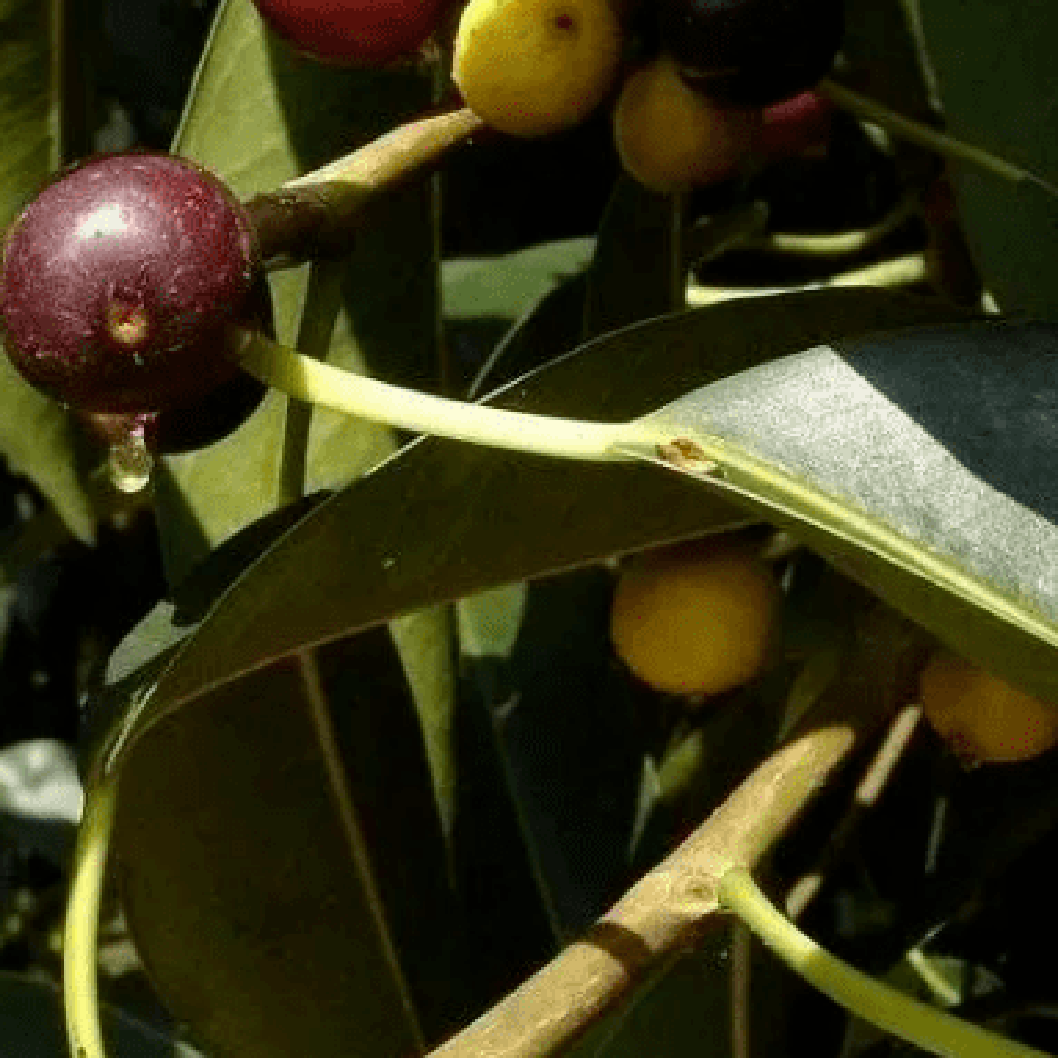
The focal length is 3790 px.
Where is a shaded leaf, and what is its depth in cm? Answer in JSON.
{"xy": [515, 495], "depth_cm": 16.6}
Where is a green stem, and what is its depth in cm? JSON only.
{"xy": [437, 410], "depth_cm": 15.0}
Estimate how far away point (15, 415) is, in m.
0.210
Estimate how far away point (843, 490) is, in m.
0.144
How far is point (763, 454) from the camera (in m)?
0.146
